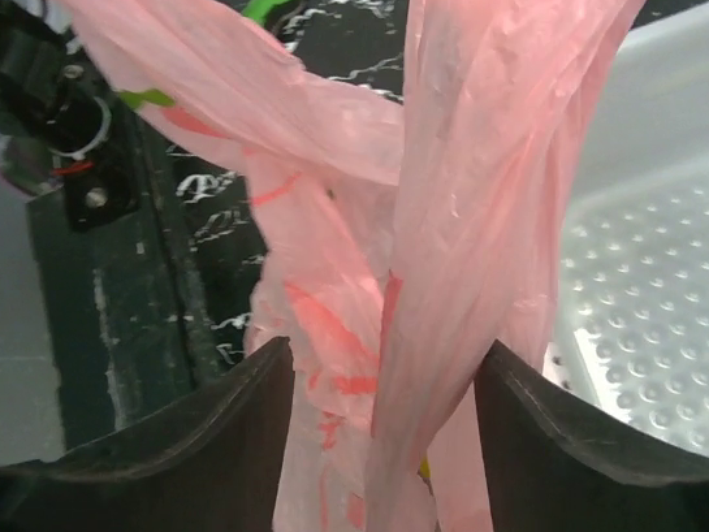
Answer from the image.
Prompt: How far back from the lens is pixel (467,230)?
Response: The depth is 125 mm.

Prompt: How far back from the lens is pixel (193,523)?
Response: The depth is 75 mm.

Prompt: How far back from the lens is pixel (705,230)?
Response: The depth is 389 mm.

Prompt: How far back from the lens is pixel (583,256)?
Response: The depth is 405 mm.

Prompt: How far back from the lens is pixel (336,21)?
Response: The depth is 527 mm.

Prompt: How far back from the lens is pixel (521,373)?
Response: The depth is 112 mm.

